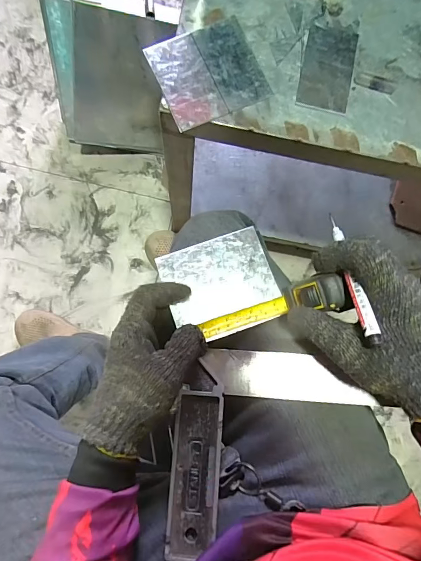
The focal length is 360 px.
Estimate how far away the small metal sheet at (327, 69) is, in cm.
39.4
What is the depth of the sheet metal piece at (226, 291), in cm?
36.5
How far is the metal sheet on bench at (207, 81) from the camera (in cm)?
38.1
